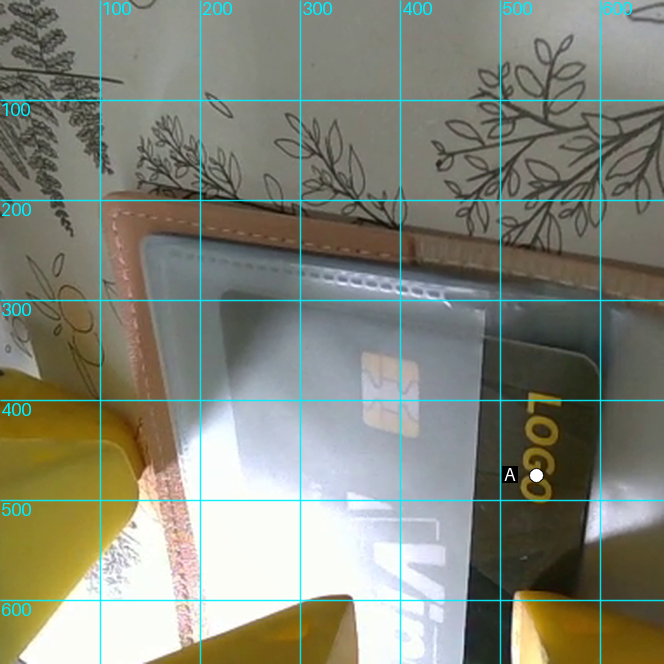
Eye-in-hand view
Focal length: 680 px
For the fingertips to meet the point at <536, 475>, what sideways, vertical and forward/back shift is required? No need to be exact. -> right: 1 cm, up: 2 cm and forward: 0 cm
